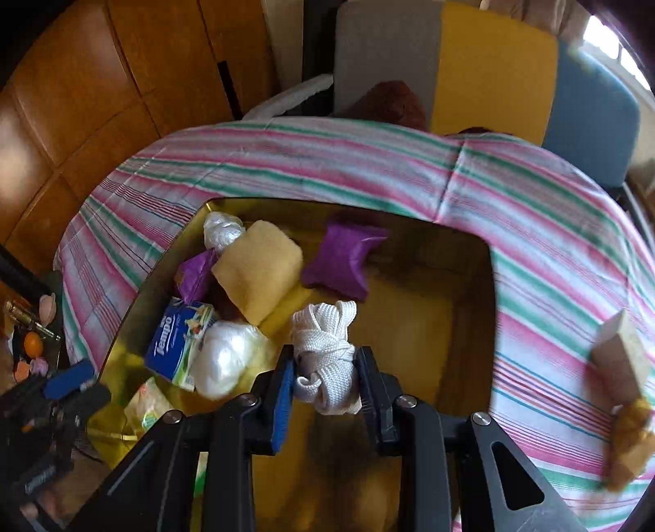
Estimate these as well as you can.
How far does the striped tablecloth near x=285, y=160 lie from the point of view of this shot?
approximately 0.338 m
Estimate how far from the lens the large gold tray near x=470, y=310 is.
approximately 0.178 m
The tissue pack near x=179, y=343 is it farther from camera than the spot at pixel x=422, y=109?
no
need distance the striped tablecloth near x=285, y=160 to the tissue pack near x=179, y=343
approximately 0.290 m
